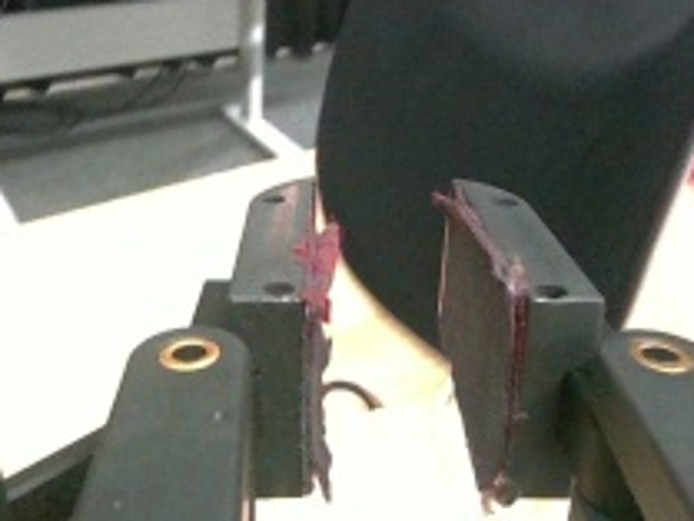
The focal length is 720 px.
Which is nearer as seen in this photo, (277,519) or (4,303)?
(277,519)

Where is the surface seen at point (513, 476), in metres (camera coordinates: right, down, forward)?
(0.019, 0.024, 0.084)

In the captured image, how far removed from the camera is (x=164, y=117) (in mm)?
2042

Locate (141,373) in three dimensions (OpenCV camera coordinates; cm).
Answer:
(-2.0, 1.1, 6.8)

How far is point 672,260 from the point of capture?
20.83 inches

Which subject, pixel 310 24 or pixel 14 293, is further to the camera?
pixel 310 24

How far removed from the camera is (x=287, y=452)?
8.1 centimetres

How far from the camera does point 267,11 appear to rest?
2363 millimetres

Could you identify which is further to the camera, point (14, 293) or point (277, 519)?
point (14, 293)

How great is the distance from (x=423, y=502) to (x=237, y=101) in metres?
1.863

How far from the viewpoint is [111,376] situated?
1.243ft

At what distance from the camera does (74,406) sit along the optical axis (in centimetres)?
35.9

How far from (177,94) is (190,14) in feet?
1.586

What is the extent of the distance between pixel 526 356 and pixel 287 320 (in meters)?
0.026

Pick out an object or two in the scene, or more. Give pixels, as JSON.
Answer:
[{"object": "black cap", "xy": [542, 71]}]

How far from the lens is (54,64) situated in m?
1.616

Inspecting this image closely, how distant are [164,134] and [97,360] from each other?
65.60 inches

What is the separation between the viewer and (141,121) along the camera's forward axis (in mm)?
2014
